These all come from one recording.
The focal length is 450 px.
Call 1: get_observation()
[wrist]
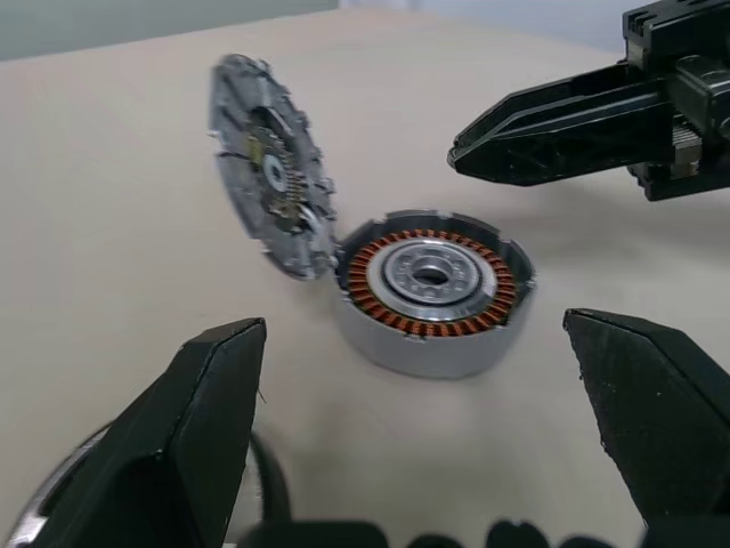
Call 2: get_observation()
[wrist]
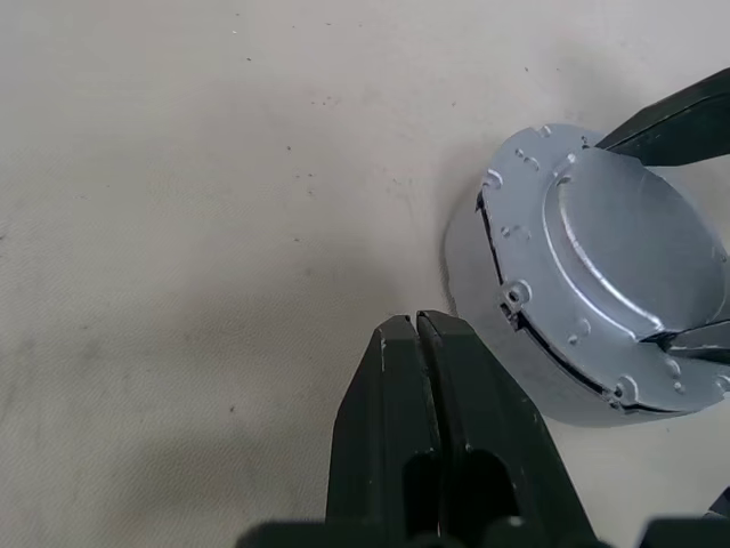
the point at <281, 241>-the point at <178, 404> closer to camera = The point at <178, 404>.
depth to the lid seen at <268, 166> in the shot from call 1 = 15.1 cm.
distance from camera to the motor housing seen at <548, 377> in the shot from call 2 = 11.2 cm.
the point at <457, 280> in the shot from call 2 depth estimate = 12.9 cm.
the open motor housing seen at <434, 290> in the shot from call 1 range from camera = 16.8 cm.
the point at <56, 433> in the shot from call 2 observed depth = 9.6 cm.
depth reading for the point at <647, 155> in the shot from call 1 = 15.9 cm.
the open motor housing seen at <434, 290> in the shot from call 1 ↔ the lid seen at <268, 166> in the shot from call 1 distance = 7.4 cm.
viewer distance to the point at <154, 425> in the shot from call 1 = 6.3 cm.
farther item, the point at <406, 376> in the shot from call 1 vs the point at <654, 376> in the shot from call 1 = The point at <406, 376> in the shot from call 1.
